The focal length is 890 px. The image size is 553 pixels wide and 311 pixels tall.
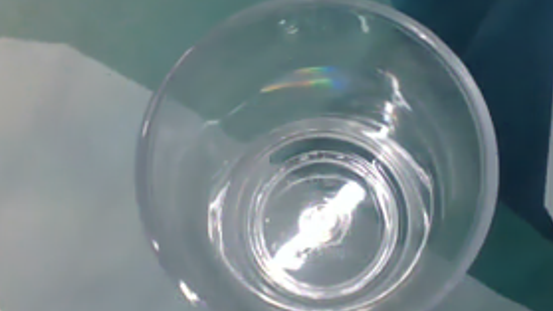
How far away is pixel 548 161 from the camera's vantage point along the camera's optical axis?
0.387 metres

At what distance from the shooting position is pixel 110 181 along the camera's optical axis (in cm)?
37.0

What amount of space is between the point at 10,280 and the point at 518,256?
8.97 inches

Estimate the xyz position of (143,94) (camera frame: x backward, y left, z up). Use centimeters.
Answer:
(-34.9, 5.1, 2.4)

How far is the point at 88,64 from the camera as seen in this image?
1.113 feet

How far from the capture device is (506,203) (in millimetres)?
399

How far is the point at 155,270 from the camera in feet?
1.311

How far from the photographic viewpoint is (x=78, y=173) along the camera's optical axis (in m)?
0.367

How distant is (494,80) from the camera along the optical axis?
0.360 metres

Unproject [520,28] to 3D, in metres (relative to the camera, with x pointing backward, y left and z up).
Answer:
(-0.347, -0.096, 0.050)

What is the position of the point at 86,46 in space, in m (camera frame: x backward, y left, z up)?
(-0.335, 0.070, 0.040)

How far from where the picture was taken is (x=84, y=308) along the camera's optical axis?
40.7 centimetres

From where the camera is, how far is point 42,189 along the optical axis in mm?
369
